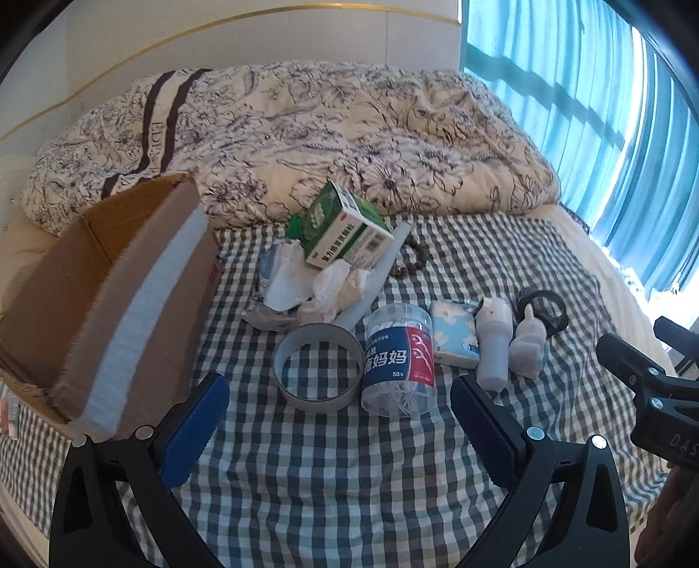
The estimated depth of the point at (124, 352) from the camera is 5 in.
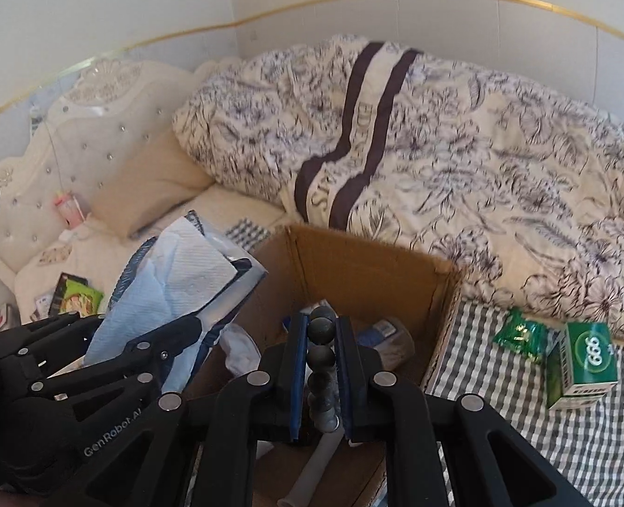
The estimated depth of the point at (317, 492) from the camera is 9 in.
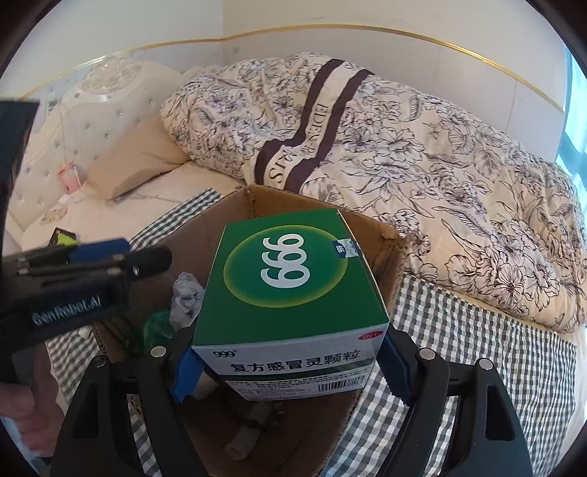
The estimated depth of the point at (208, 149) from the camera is 22 in.
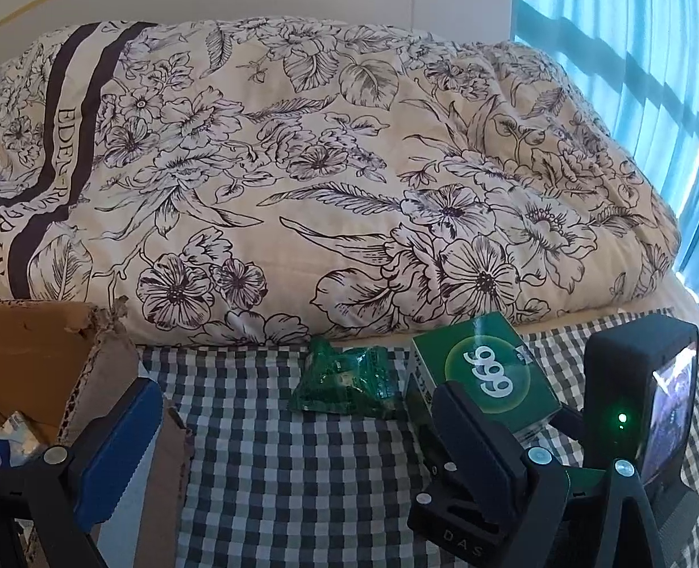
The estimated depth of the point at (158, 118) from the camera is 17 in.
